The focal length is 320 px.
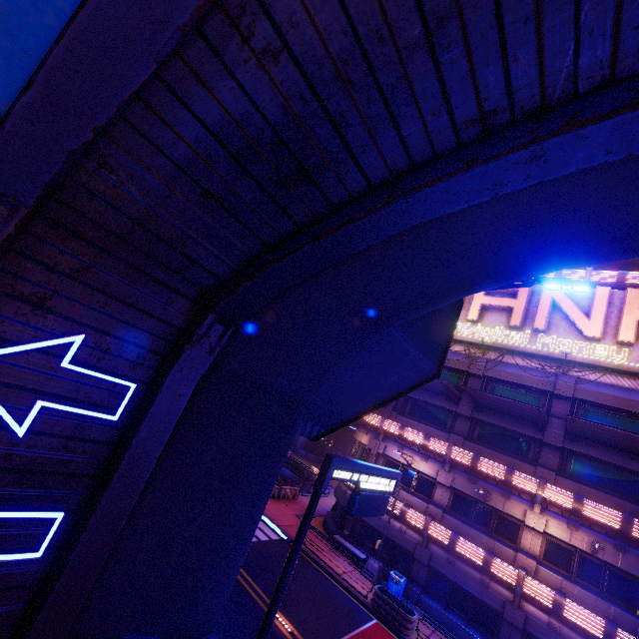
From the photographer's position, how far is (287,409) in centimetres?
557

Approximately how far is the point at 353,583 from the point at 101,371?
70.5 ft

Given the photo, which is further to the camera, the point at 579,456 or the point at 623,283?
the point at 623,283

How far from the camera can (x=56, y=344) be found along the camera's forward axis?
3.03 meters

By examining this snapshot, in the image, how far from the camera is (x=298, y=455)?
49.9m

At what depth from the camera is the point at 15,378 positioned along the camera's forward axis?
2.85 metres

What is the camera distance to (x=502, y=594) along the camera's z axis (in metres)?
17.1

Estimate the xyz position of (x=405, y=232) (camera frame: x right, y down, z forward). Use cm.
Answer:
(106, -108, 393)

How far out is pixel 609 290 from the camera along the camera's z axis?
1900cm

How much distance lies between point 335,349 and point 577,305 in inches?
854

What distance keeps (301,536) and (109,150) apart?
369 inches

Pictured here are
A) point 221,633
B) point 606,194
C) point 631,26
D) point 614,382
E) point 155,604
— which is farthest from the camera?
point 614,382

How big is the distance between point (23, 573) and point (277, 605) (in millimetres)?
7227

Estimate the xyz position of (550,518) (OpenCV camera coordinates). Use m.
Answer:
(12.57, 10.83, 17.38)

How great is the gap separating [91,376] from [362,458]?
80.1ft

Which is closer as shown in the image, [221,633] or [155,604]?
[155,604]

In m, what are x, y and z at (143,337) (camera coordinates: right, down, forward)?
(-1.97, 0.21, 3.57)

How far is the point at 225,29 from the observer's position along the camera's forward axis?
2.02m

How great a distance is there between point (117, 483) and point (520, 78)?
16.5 feet

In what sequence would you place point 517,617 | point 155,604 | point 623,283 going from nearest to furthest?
point 155,604, point 517,617, point 623,283

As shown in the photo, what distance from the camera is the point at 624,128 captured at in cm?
208

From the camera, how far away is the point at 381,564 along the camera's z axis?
20.0 m
